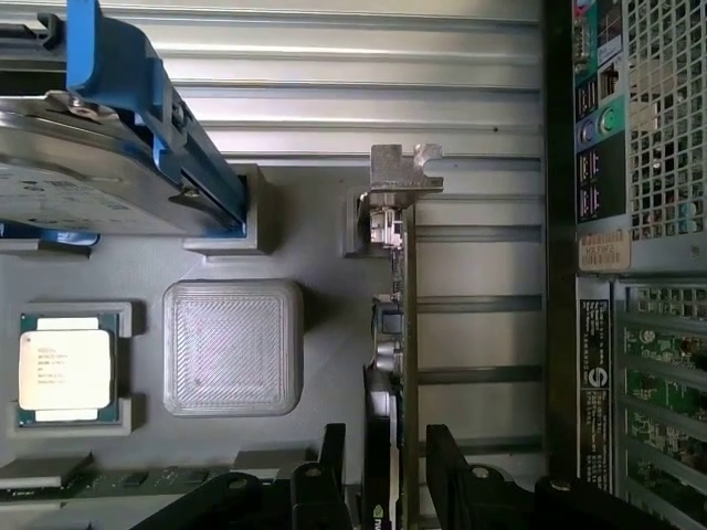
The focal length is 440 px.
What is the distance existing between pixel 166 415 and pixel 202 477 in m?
0.036

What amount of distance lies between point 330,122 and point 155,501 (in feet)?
0.681

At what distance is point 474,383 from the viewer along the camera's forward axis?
0.239m

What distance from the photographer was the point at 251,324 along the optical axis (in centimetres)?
8.8

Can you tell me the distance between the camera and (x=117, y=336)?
21.1 centimetres

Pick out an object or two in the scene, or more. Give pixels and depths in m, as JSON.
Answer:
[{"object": "blank ribbed square", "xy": [231, 348], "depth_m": 0.088}, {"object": "chip", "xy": [66, 368], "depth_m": 0.204}, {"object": "tray", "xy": [322, 332], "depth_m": 0.228}, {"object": "hard drive", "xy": [99, 166], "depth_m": 0.105}, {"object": "gpu", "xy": [408, 332], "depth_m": 0.153}]

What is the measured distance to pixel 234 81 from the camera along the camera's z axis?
9.40 inches

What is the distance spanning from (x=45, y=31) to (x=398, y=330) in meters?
0.126

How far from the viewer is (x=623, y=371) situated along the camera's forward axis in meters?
0.223

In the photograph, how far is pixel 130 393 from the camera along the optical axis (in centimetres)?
21.8

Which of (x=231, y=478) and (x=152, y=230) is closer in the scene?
(x=231, y=478)

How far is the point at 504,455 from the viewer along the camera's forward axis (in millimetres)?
239

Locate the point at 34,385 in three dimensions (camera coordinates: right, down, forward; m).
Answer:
(-0.149, 0.054, 0.202)

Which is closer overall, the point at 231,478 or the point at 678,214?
the point at 231,478

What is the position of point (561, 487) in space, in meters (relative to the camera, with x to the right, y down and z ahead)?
(0.043, 0.045, 0.089)

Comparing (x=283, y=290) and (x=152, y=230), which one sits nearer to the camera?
(x=283, y=290)

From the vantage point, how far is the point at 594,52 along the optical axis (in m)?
0.211

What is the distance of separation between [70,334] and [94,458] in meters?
0.066
